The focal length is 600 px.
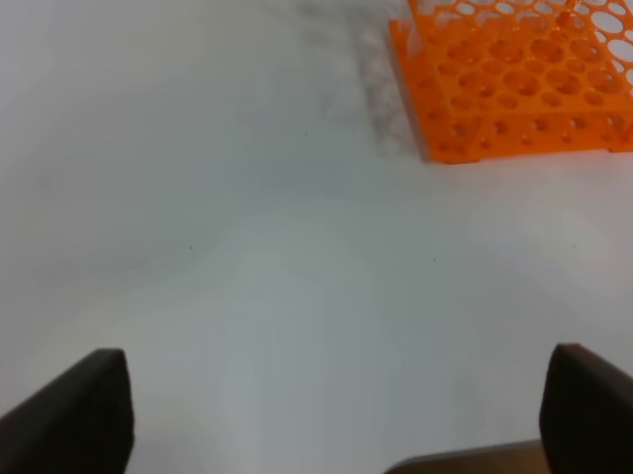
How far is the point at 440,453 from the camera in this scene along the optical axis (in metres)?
0.329

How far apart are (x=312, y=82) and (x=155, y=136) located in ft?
0.435

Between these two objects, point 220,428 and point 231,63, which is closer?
point 220,428

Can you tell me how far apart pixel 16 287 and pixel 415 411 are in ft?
0.767

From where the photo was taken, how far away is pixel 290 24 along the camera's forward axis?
52.1 cm

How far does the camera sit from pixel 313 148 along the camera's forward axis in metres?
0.439

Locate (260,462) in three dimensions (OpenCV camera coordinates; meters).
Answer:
(-0.028, 0.114, 0.307)

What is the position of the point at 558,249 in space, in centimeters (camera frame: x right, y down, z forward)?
(16.5, 0.9, 41.5)

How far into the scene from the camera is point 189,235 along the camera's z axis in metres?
0.382

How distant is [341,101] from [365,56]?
0.062 meters

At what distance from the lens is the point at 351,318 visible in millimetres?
362

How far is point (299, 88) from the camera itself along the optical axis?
0.475 meters

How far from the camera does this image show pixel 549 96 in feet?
1.506

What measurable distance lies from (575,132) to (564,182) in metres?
0.049

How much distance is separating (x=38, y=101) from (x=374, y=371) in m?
0.298

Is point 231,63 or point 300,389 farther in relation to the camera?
point 231,63

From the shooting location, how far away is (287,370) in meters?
0.338

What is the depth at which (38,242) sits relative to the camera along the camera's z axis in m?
0.365

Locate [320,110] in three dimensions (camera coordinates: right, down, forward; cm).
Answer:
(0.3, -9.7, 46.4)

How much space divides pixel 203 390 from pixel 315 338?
6.9 cm

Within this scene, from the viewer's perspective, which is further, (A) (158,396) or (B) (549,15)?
(B) (549,15)
